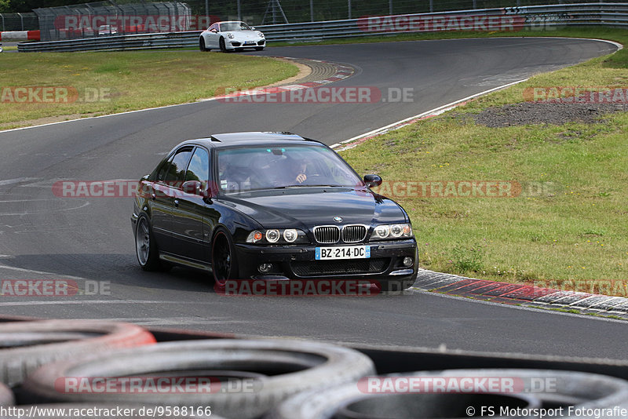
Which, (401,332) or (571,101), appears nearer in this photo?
(401,332)

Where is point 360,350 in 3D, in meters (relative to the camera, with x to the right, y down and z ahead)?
(0.20, 0.61, 8.36)

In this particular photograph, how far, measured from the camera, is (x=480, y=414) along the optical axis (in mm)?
6902

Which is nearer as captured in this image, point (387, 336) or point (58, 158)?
point (387, 336)

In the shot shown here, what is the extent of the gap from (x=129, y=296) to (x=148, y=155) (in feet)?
79.6

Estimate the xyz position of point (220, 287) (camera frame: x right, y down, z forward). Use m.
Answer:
(-0.93, 0.78, 19.44)

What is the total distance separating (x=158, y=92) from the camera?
68.0 m

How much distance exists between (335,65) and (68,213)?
145ft

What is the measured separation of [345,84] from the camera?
61750 mm

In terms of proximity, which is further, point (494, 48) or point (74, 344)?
point (494, 48)

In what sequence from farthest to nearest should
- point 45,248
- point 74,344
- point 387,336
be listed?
point 45,248 > point 387,336 > point 74,344

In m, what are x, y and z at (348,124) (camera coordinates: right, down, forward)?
(0.86, -2.15, 48.72)

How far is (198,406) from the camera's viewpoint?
663 centimetres

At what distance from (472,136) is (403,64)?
28558 millimetres

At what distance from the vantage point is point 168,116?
5428 centimetres

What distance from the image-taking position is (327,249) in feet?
61.1

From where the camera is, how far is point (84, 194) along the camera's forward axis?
115 feet

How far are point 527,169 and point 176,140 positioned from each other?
1165 centimetres

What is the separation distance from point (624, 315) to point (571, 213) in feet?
44.0

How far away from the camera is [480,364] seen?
785 centimetres

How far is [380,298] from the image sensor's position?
19.1 m

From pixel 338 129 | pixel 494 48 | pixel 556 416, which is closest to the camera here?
pixel 556 416

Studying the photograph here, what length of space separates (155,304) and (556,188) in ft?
57.9
